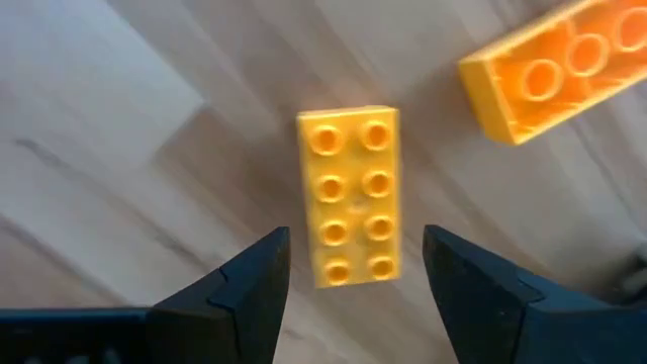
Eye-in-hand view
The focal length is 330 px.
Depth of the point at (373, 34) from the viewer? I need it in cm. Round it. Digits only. 12
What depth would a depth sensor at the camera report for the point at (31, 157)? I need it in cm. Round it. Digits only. 12
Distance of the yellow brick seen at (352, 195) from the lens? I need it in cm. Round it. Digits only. 11
